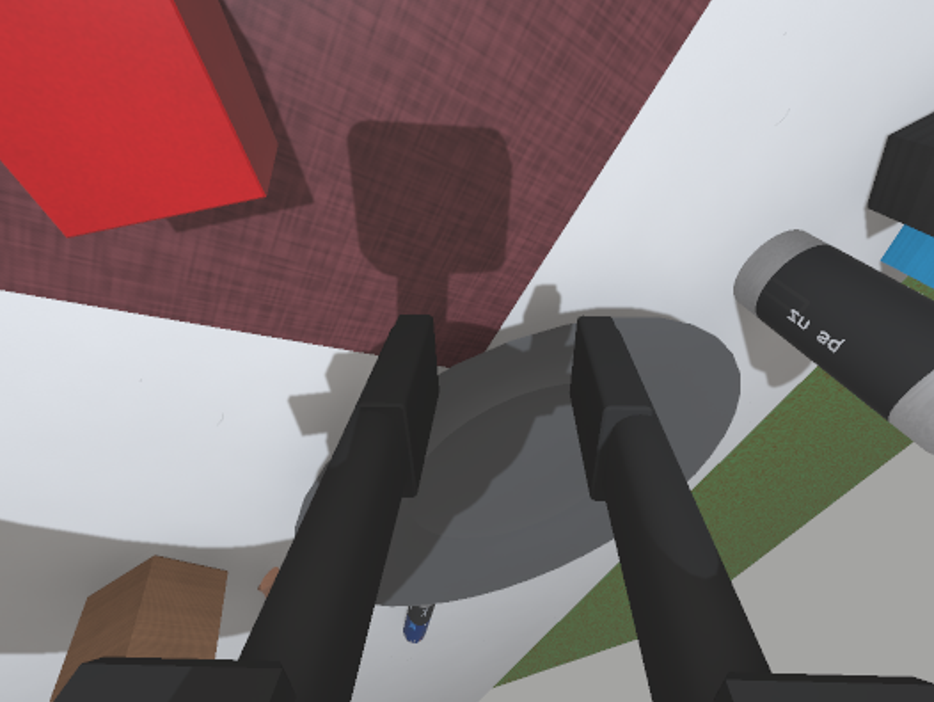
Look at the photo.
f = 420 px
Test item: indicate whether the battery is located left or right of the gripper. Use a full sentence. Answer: In the photo, the battery is found to the left of the gripper.
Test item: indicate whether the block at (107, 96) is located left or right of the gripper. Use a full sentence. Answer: In the photo, the block at (107, 96) is found to the left of the gripper.
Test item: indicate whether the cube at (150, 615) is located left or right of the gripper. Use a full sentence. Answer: In the photo, the cube at (150, 615) is found to the left of the gripper.
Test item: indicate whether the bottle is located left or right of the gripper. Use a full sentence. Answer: In the photo, the bottle is found to the right of the gripper.
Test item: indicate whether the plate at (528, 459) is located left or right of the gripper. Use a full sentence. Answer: In the photo, the plate is found to the right of the gripper.
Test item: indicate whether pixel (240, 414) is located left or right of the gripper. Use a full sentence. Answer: In the photo, pixel (240, 414) is found to the left of the gripper.
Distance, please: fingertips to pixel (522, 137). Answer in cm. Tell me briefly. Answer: Pixel (522, 137) lies roughly 6.9 cm from the fingertips.
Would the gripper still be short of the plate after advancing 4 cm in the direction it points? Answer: yes
